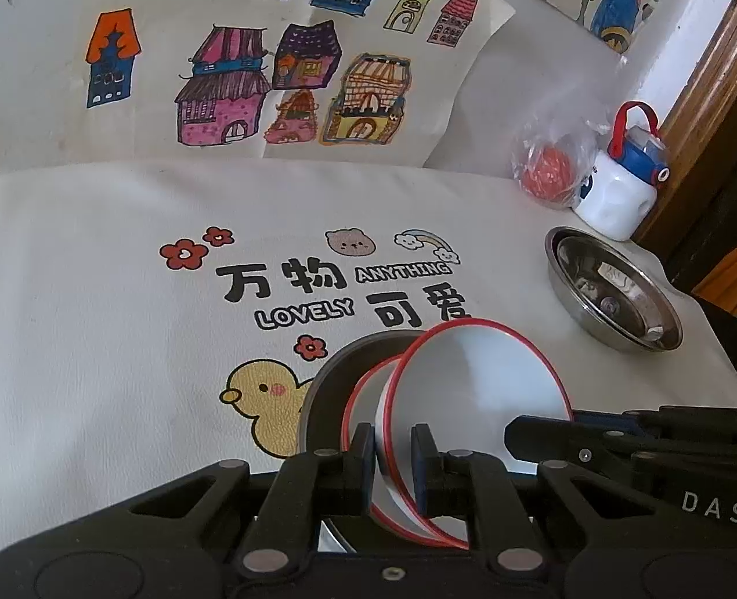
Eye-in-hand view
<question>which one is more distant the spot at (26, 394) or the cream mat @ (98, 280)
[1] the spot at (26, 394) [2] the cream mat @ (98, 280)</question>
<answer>[2] the cream mat @ (98, 280)</answer>
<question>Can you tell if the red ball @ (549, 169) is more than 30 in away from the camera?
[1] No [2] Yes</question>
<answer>[1] No</answer>
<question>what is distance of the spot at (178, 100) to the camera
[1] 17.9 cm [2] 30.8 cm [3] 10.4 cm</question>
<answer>[2] 30.8 cm</answer>
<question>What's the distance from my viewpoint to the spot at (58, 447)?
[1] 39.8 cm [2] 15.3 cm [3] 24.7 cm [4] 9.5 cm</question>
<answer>[2] 15.3 cm</answer>
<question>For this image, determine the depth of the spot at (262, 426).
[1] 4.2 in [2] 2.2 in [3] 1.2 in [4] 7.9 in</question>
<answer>[4] 7.9 in</answer>
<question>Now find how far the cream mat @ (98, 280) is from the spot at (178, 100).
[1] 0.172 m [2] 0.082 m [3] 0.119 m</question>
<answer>[1] 0.172 m</answer>
